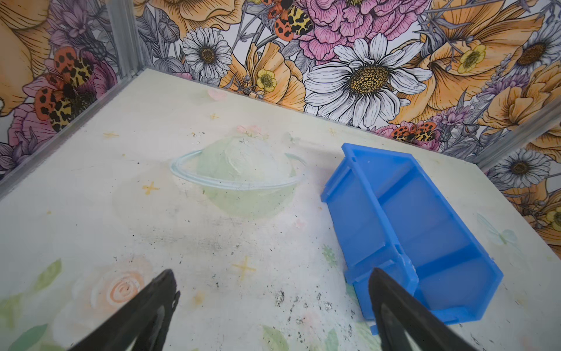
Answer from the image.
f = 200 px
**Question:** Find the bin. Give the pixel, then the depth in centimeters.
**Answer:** (358, 218), 29.9 cm

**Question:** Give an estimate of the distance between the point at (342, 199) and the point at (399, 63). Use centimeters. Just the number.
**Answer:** 42.2

